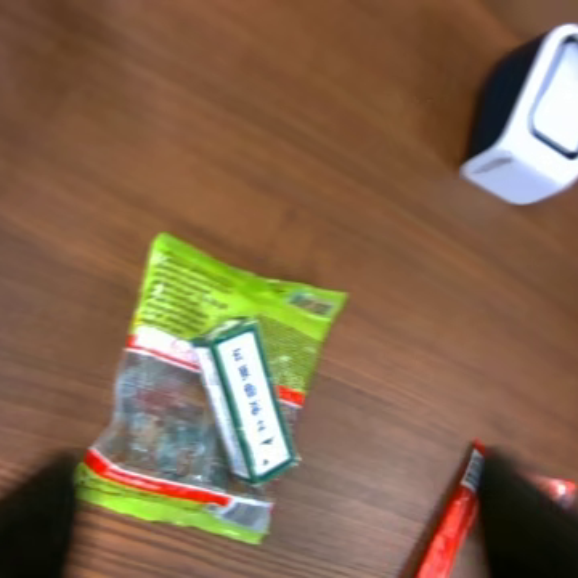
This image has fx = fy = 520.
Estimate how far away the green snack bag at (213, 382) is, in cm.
31.7
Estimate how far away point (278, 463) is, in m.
0.314
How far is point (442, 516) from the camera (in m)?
0.424
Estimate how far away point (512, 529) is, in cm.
7.2
